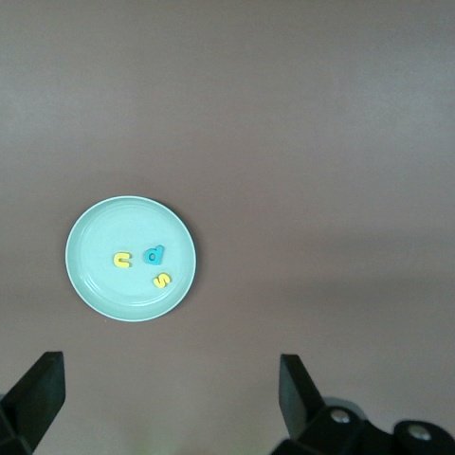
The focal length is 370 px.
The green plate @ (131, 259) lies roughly 42.3 centimetres from the fingertips.
